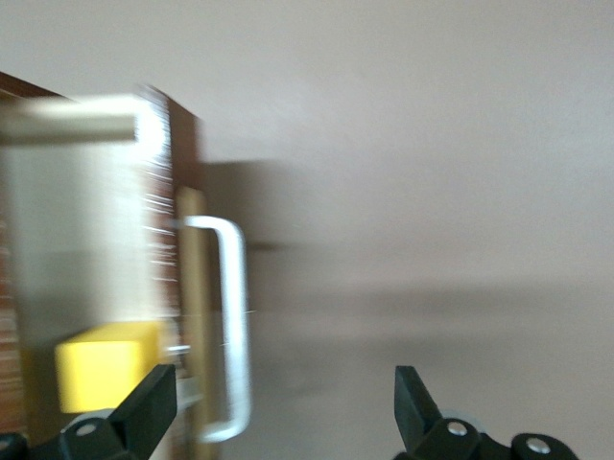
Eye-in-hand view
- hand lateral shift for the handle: left by 5.8 cm
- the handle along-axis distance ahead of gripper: 10.3 cm
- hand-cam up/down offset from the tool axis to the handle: down by 9.5 cm
